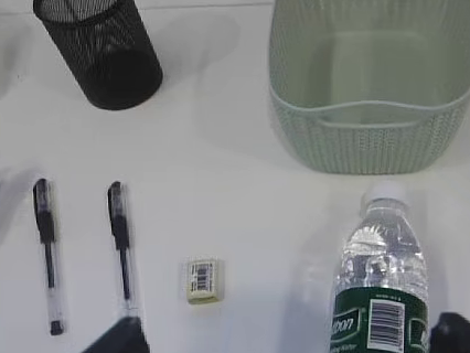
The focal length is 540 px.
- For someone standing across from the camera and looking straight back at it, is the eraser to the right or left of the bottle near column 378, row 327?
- Right
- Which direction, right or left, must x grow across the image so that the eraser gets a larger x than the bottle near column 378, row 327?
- Left
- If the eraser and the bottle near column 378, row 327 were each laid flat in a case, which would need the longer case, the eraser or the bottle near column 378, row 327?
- The bottle
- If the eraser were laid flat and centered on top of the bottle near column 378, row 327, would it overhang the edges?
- No
